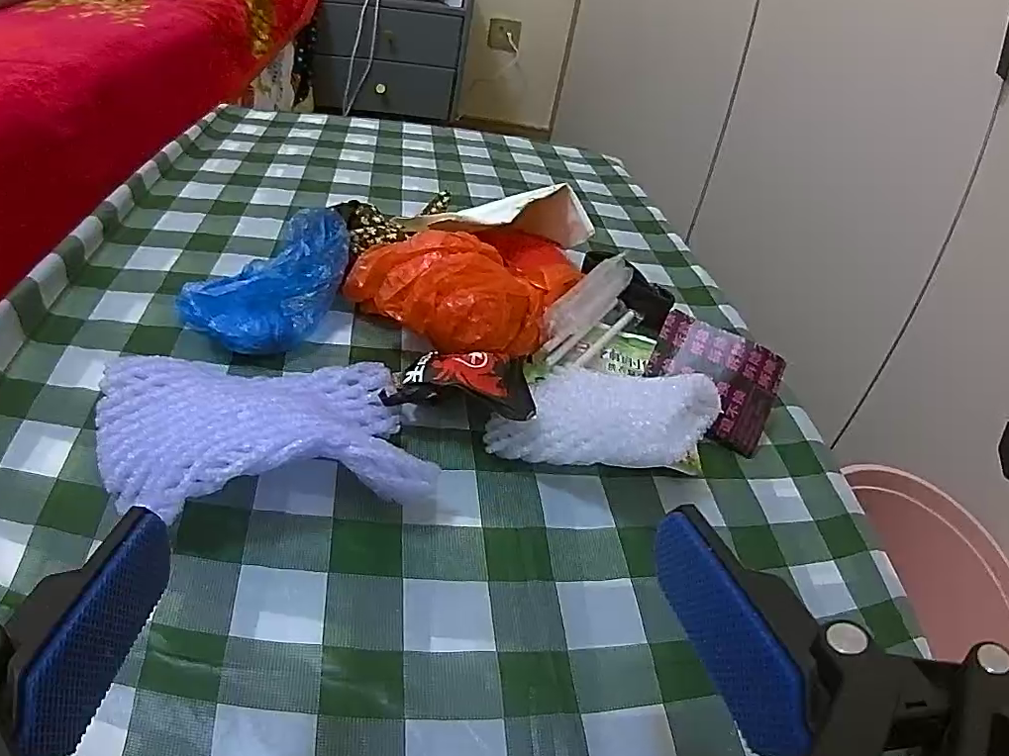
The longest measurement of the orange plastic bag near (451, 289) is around 10 centimetres.
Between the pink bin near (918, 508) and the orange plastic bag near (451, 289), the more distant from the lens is the pink bin.
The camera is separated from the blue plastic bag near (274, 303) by 31 centimetres.
